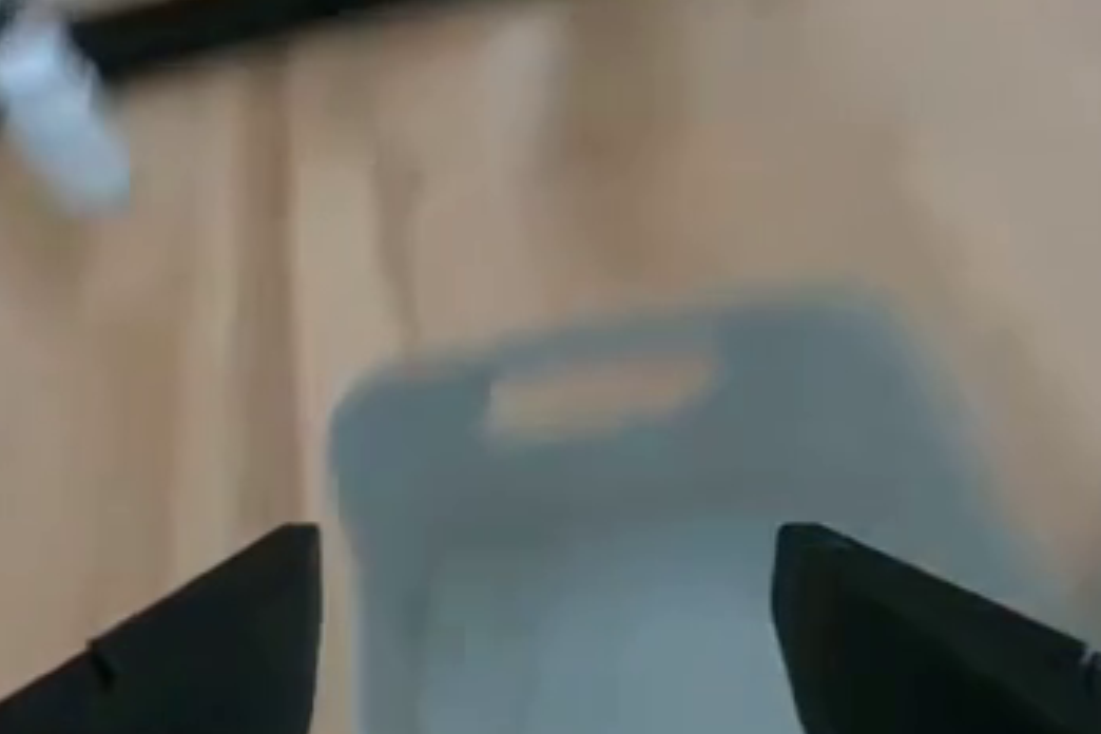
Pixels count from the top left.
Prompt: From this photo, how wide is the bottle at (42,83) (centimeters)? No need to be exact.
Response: 5cm

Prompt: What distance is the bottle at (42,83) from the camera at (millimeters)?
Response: 433mm

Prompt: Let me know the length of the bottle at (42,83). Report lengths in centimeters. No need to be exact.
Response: 9cm

